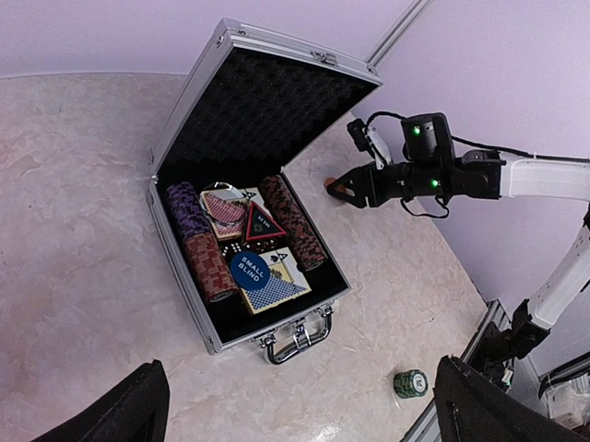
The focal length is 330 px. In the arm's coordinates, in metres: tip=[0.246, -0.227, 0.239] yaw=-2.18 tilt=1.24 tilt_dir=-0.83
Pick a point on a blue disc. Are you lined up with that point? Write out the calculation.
Blue disc: at (251, 272)
Going straight down, the gripper lands at: (167, 422)
Gap right in the image ≈ 0.063 m
Gap up in the image ≈ 0.172 m
Image right, in the arm's axes = (cos(yaw), sin(yaw)) = (cos(-2.18), sin(-2.18)) = (-0.572, -0.820)
Image up, in the arm's axes = (-sin(yaw), cos(yaw)) = (0.820, -0.572)
Move = gap right · image right + gap up · image up = 0.063 · (-0.572, -0.820) + 0.172 · (0.820, -0.572) = (0.105, -0.150) m
Target = tip + move = (0.246, -0.227) + (0.105, -0.150) = (0.351, -0.377) m
Length of the move = √(0.105² + (-0.150)²) = 0.183 m
Lined up (within 0.02 m)? 0.183 ≥ 0.02, so no
